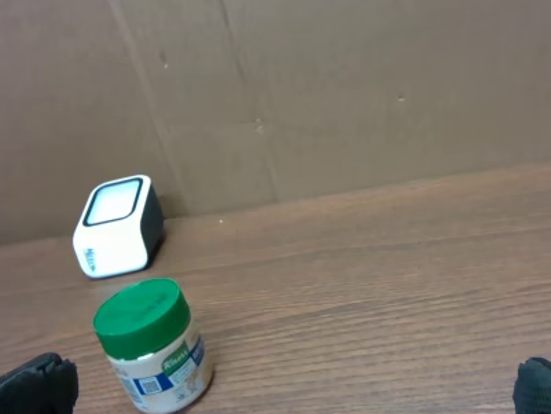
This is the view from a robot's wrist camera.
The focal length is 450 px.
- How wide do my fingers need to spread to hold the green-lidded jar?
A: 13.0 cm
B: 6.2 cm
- B
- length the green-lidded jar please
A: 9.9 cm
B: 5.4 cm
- A
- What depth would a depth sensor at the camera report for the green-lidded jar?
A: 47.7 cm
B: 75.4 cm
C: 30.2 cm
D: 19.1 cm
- C
